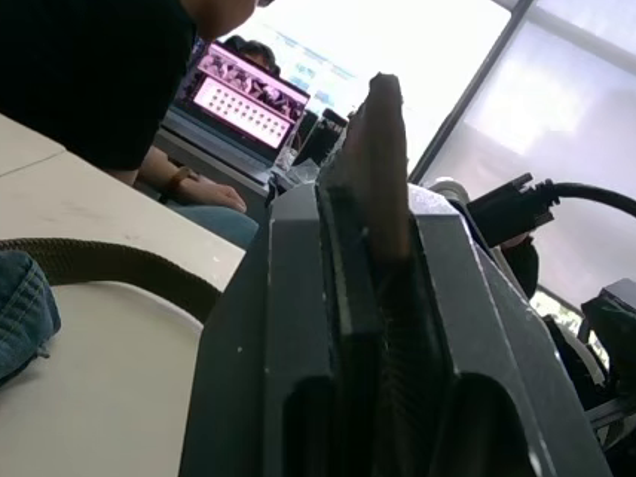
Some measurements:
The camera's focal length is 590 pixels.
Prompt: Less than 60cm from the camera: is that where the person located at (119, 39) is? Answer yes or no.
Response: no

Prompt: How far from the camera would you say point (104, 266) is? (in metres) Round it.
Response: 0.39m from the camera.

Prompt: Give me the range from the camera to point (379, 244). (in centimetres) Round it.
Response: The depth is 7cm.

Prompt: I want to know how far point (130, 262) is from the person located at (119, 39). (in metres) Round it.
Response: They're about 0.55m apart.

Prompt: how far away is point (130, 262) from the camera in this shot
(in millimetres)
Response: It's 406mm away.

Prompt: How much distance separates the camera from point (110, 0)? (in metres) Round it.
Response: The depth is 0.82m.

